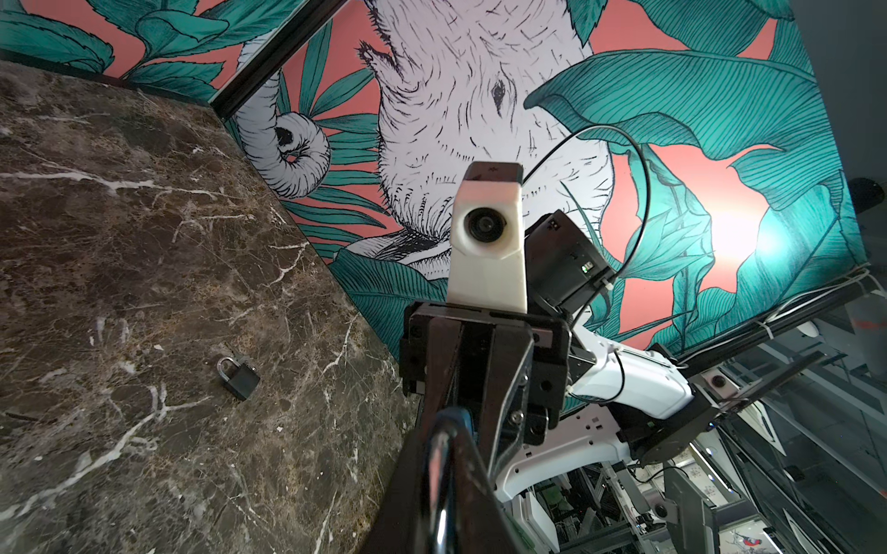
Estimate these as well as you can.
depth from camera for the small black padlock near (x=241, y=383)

The camera is 14.2 inches from the small black padlock near (x=241, y=383).

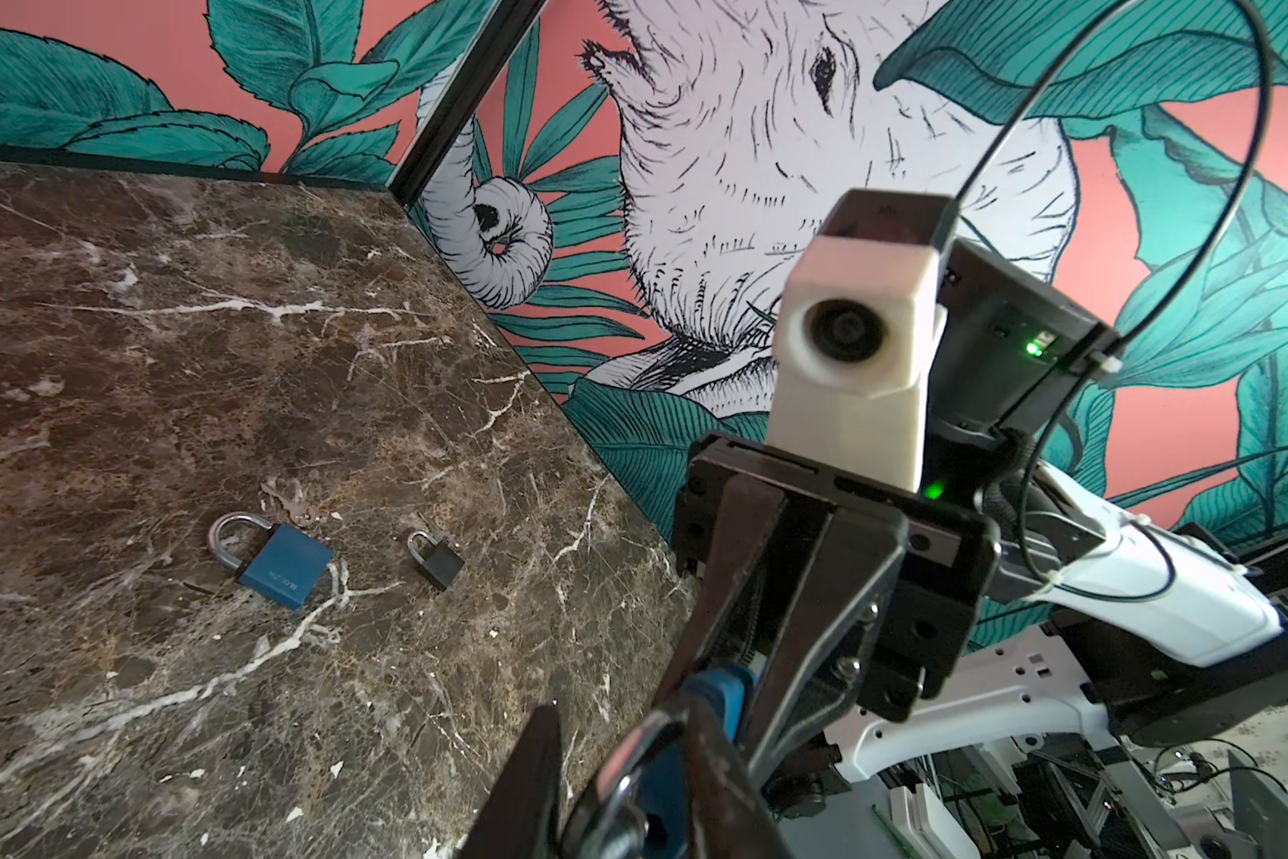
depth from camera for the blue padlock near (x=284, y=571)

The camera is 13.1 inches from the blue padlock near (x=284, y=571).

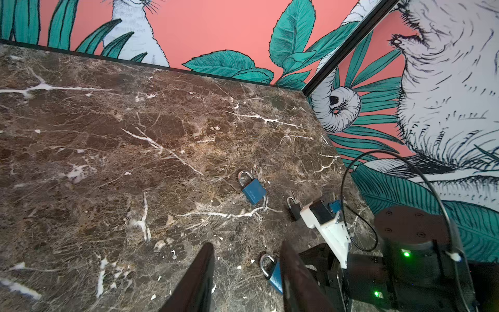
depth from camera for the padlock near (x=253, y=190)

The camera is 14.8 inches from the padlock near (x=253, y=190).

